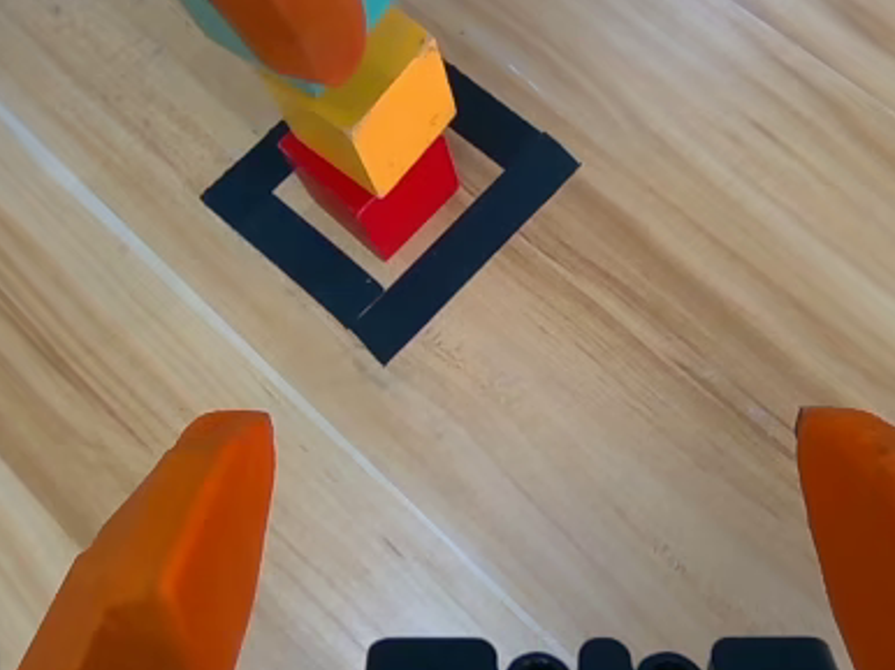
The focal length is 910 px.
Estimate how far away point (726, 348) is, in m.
0.31
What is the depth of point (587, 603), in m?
0.29
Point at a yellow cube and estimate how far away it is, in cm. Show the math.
Pixel: (369, 126)
Edge pixels: (306, 144), (444, 73)
Size in pixels = √((444 − 306)² + (144 − 73)²) = 155 px
Real size ≈ 4.8 cm
Depth = focal length × real size ÷ size in pixels = 910 × 4.8 ÷ 155 = 28.2 cm
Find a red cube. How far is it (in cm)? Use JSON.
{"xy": [386, 221], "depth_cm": 31.1}
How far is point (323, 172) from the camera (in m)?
0.30
